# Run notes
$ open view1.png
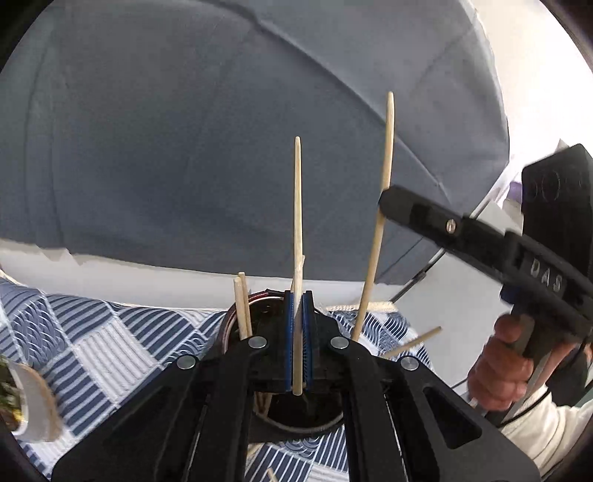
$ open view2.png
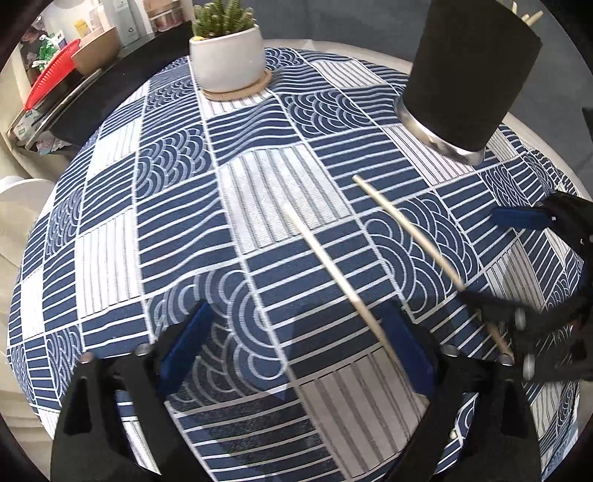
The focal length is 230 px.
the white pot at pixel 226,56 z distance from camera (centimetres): 15
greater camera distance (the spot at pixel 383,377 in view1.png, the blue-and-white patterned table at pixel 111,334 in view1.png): blue-and-white patterned table at pixel 111,334 in view1.png
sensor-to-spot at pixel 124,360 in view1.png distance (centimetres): 17
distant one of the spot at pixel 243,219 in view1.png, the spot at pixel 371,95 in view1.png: spot at pixel 243,219 in view1.png
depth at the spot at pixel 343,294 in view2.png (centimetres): 12
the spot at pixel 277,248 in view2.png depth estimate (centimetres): 13
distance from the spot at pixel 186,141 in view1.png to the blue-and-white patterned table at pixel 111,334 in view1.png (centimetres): 22
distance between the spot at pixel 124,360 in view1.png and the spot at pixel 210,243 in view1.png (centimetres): 19
